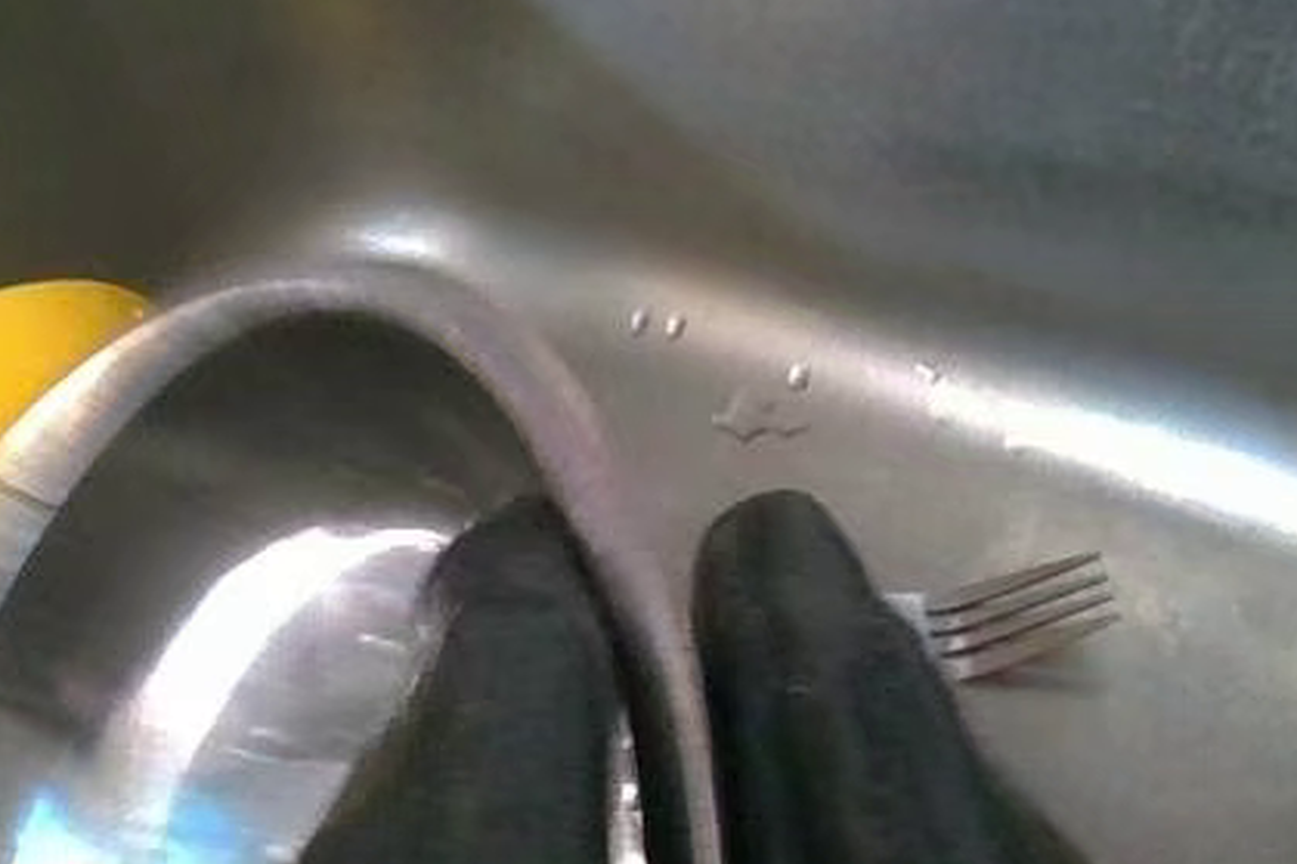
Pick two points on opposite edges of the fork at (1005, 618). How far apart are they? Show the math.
True size ~ 2.1 cm
Edges: (996, 578), (1016, 668)
Apparent size = sqrt((1016 - 996)**2 + (668 - 578)**2) = 92 px
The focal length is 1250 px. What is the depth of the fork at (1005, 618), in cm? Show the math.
Depth = focal length * true size / apparent size = 1250 * 2.1 / 92 = 28.5 cm
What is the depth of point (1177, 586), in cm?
25.8
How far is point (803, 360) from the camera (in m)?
0.306
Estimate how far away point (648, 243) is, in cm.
32.1
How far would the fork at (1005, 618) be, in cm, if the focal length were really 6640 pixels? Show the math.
Depth = focal length * true size / apparent size = 6640 * 2.1 / 92 = 151.6 cm
